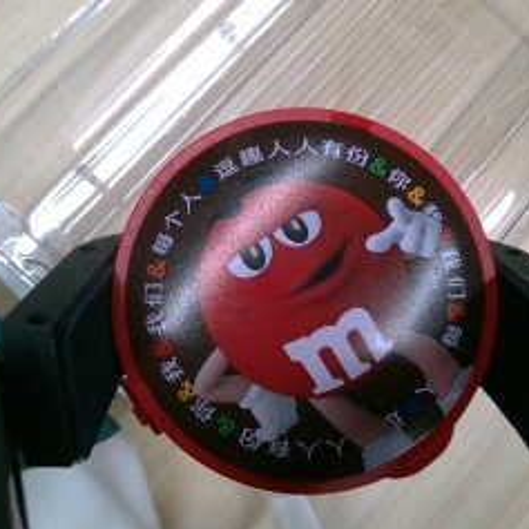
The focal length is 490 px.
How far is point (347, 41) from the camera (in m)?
0.252
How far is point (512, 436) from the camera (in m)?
0.243
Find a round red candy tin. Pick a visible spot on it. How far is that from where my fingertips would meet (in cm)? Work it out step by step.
Where the fingertips would meet: pixel (304, 300), depth ≈ 11.4 cm
Round red candy tin: pixel (304, 306), depth ≈ 8.2 cm
Forward = object depth - fingertip depth = 8.2 - 11.4 = -3.2 cm
Right of the fingertips ≈ -0.3 cm
Down from the fingertips ≈ -0.1 cm
Distance = √(forward² + right² + down²) = √((-3.2)² + (-0.3)² + (-0.1)²) = 3.2 cm
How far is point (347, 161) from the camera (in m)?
0.082
